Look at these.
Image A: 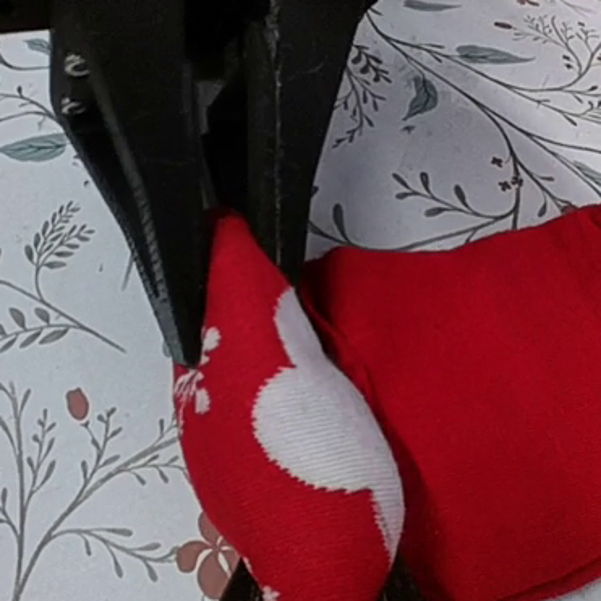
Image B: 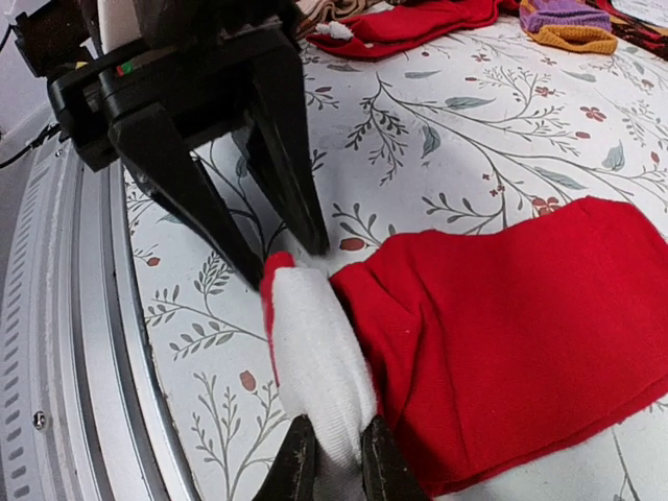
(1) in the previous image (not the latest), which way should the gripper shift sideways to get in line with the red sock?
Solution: Right
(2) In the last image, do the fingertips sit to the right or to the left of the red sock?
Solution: Left
